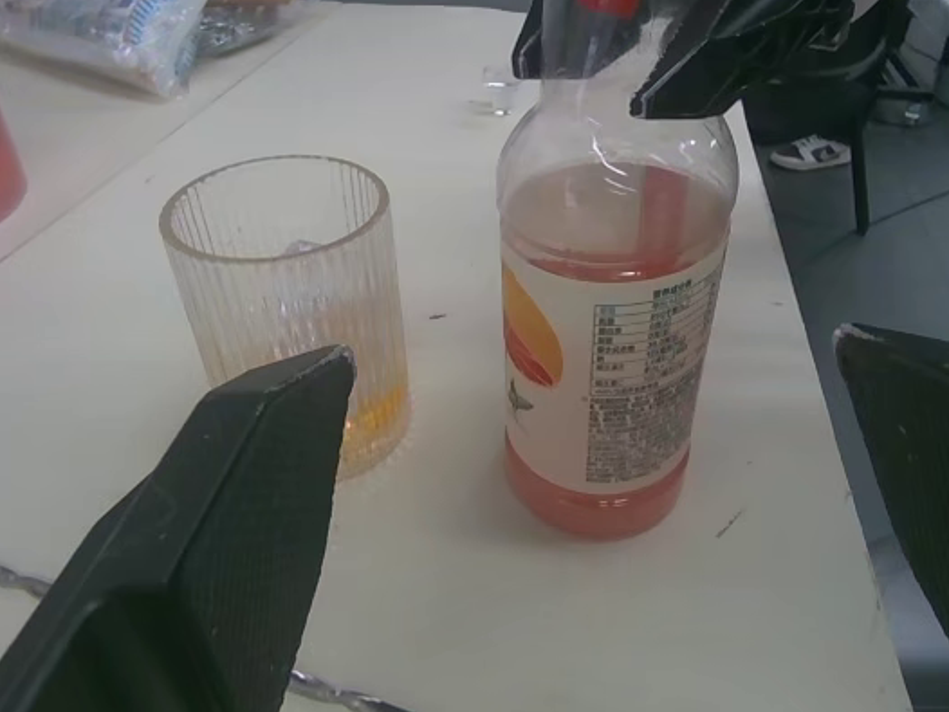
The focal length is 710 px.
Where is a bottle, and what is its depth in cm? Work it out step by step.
Position in the image: (616, 202)
Opposite edges: (498, 196), (732, 201)
Apparent size = sqrt((732 - 498)**2 + (201 - 196)**2) = 234 px
Actual size ~ 5.8 cm
Depth = focal length * actual size / apparent size = 710 * 5.8 / 234 = 17.6 cm
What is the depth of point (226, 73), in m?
0.560
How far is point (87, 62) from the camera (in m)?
0.516
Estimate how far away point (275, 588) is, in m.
0.070
